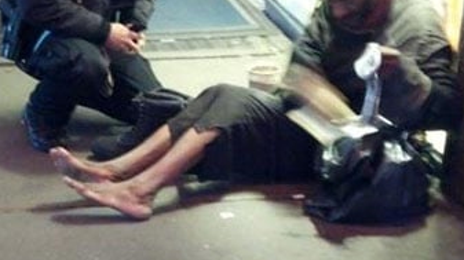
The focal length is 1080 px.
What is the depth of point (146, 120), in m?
4.309
